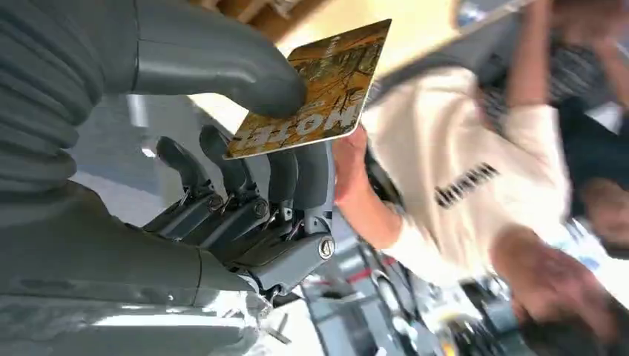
- depth from camera for pixel 541,195
Use cm. Answer in JSON.
- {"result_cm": 55.4}
